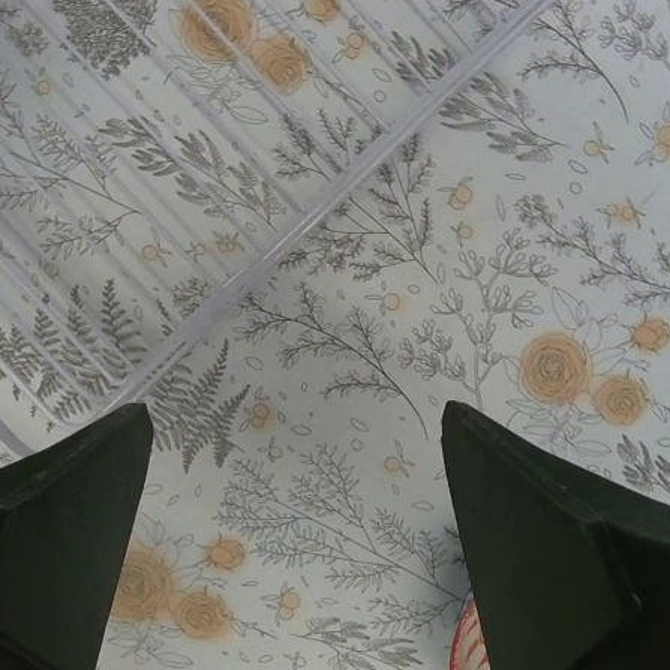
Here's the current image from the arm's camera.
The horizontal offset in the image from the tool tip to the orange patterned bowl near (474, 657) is 94 mm to the right.
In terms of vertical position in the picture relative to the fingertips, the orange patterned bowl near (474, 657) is further down.
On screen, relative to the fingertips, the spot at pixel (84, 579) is lower.
